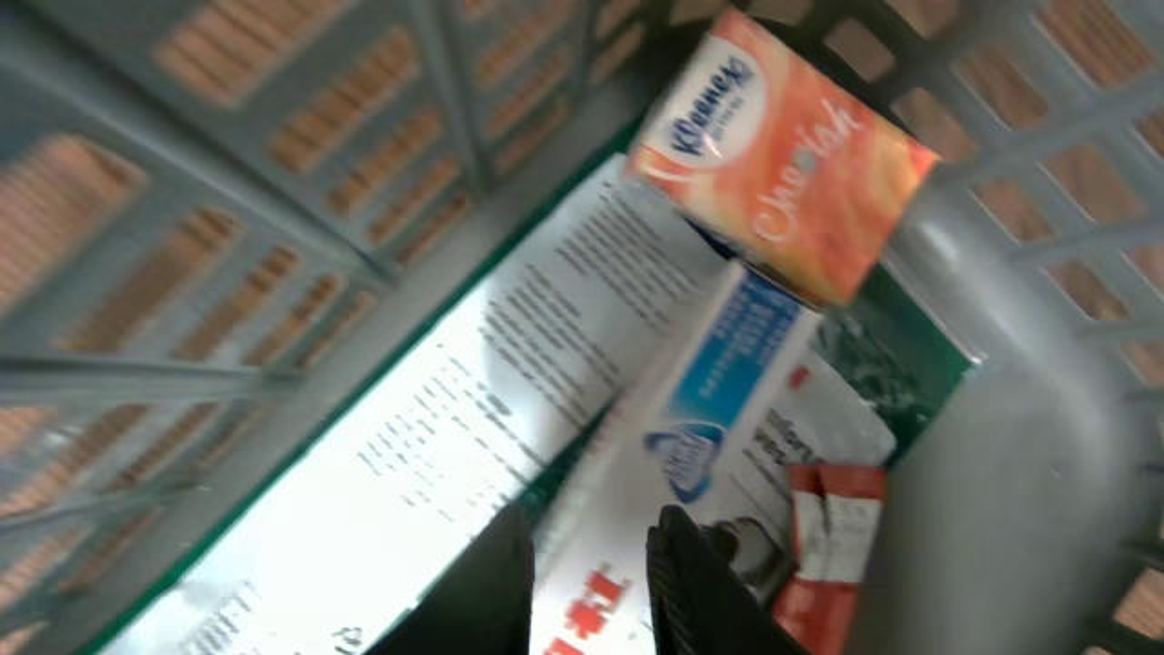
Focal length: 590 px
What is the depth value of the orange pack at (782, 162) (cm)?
Approximately 16.0 cm
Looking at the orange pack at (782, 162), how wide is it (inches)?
Approximately 2.0 in
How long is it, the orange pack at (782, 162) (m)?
Approximately 0.073 m
